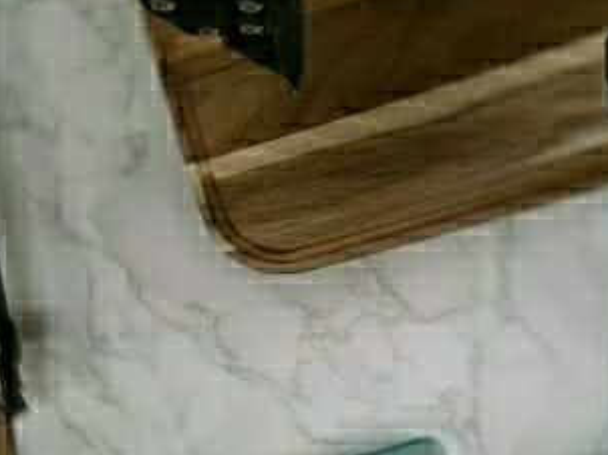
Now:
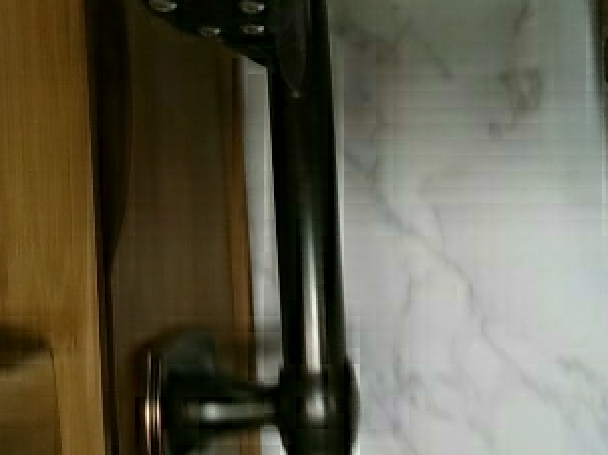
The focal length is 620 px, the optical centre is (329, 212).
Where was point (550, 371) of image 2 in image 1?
[181, 313]
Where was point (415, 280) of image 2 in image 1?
[93, 275]
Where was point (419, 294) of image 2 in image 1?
[97, 283]
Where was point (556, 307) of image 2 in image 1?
[178, 272]
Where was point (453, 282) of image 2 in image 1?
[116, 271]
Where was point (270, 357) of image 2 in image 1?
hidden
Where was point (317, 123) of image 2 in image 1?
out of view
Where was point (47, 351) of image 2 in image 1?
out of view
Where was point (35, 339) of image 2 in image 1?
out of view
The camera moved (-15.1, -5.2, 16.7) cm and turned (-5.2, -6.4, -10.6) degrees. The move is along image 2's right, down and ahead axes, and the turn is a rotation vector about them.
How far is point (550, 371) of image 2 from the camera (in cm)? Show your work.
Same point in image 1: (181, 313)
Lens distortion: small
With the camera's turn undone = (181, 313) rotated by (5.2, 6.4, 10.6) degrees = (243, 233)
Shift in x = 243 - 550 = -307 px
Pixels from centre = 243 - 329 = -86 px
Depth = (focal length * move right - pixels from centre * move ahead) / shift = (620 * (-15.1) - (-86) * 16.7) / (-307) = (-9362 - (-1436.2)) / (-307) = -7925.8 / (-307) = 25.8 cm
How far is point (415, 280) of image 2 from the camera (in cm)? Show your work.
Same point in image 1: (93, 275)
Lens distortion: small
With the camera's turn undone = (93, 275) rotated by (5.2, 6.4, 10.6) degrees = (167, 181)
Shift in x = 167 - 415 = -248 px
Pixels from centre = 167 - 329 = -162 px
Depth = (focal length * move right - pixels from centre * move ahead) / shift = (620 * (-15.1) - (-162) * 16.7) / (-248) = (-9362 - (-2705.4)) / (-248) = -6656.6 / (-248) = 26.8 cm
